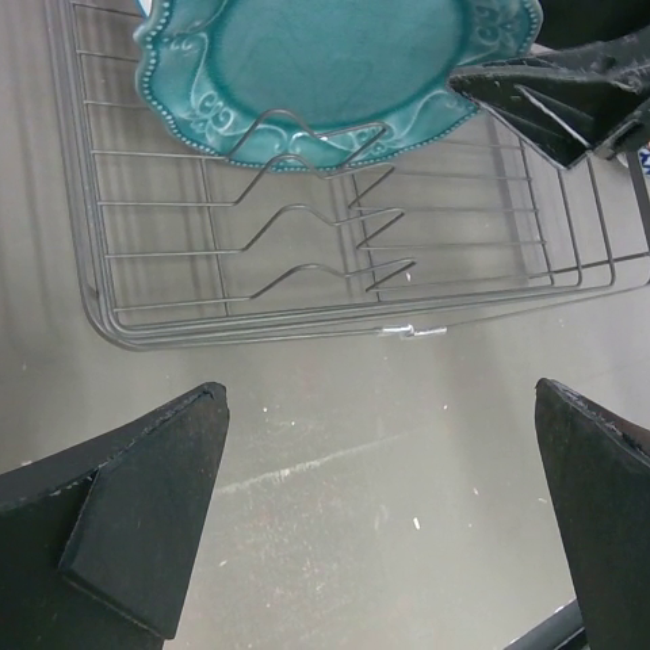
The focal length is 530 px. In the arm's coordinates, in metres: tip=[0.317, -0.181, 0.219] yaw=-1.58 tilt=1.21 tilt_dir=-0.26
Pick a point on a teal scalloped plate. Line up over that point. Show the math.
Teal scalloped plate: at (355, 67)
Going straight down, the gripper lands at: (198, 432)
Error right in the image ≈ 0.039 m
Error up in the image ≈ 0.194 m
Image right, in the arm's axes = (cos(yaw), sin(yaw)) = (cos(-1.58), sin(-1.58)) = (-0.009, -1.000)
Image up, in the arm's axes = (-sin(yaw), cos(yaw)) = (1.000, -0.009)
Move = error right · image right + error up · image up = 0.039 · (-0.009, -1.000) + 0.194 · (1.000, -0.009) = (0.194, -0.041) m
New position = tip + move = (0.317, -0.181) + (0.194, -0.041) = (0.511, -0.222) m
Length of the move = √(0.194² + (-0.041)²) = 0.198 m
Already lined up (within 0.02 m)? 0.198 ≥ 0.02, so no
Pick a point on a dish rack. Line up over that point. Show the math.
Dish rack: at (201, 251)
Going straight down, the gripper lands at: (198, 432)
Error right in the image ≈ -0.010 m
Error up in the image ≈ 0.111 m
Image right, in the arm's axes = (cos(yaw), sin(yaw)) = (cos(-1.58), sin(-1.58)) = (-0.009, -1.000)
Image up, in the arm's axes = (-sin(yaw), cos(yaw)) = (1.000, -0.009)
Move = error right · image right + error up · image up = -0.010 · (-0.009, -1.000) + 0.111 · (1.000, -0.009) = (0.111, 0.009) m
New position = tip + move = (0.317, -0.181) + (0.111, 0.009) = (0.428, -0.172) m
Length of the move = √(0.111² + 0.009²) = 0.111 m
Already lined up (within 0.02 m)? 0.111 ≥ 0.02, so no
